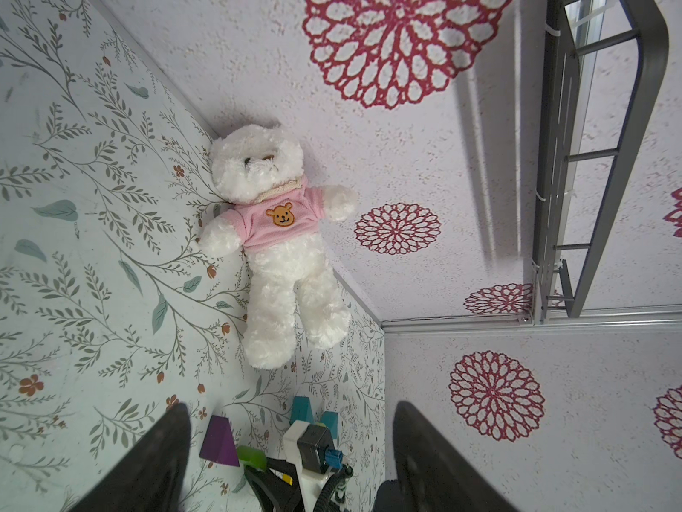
I'm trying to tell which is farther from the camera, the point at (370, 283) or the point at (16, 480).
=> the point at (370, 283)
From where the camera is, is the point at (36, 115) the more distant one compared to the point at (266, 403)?
=> no
Estimate how far from the lens the point at (460, 447) is.
=> 825 mm
At what distance from the camera does the point at (335, 404) appear?
=> 584 mm
What's the range from the camera to the point at (498, 131)?
=> 430 mm
